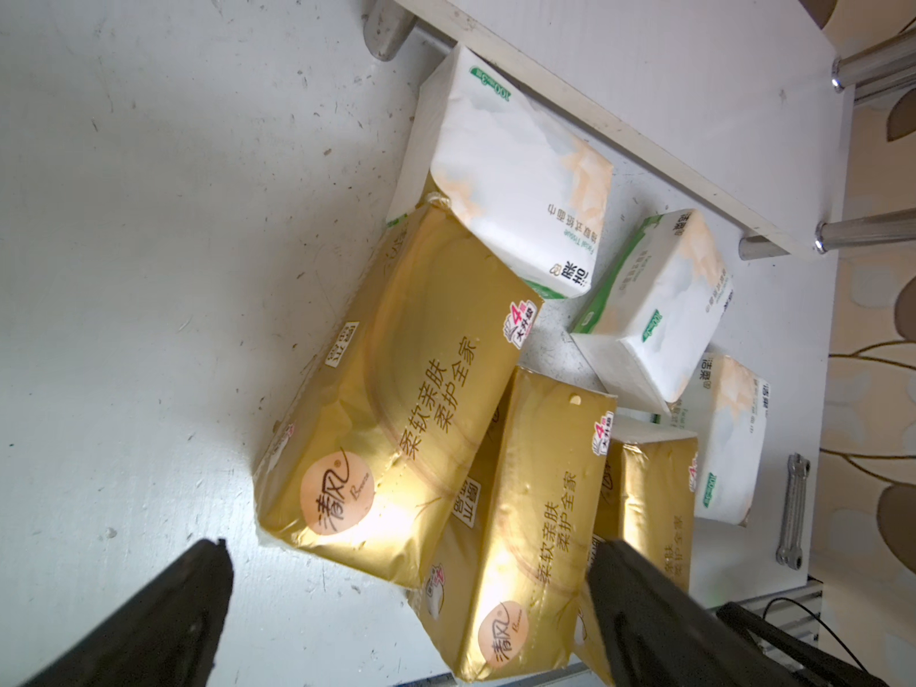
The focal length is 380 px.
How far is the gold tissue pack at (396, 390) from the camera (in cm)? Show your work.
Actual size ≈ 14.8 cm
Opposite edges: (326, 557), (465, 229)
Size in the image = √((465 − 326)² + (557 − 229)²) = 356 px
Distance from the camera = focal length × actual size / size in the image = 380 × 14.8 / 356 = 15.8 cm
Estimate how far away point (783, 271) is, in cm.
48.8
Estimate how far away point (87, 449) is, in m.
0.178
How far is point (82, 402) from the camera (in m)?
0.177
